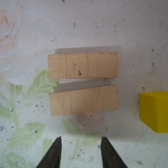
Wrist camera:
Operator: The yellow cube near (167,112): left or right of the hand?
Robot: Right
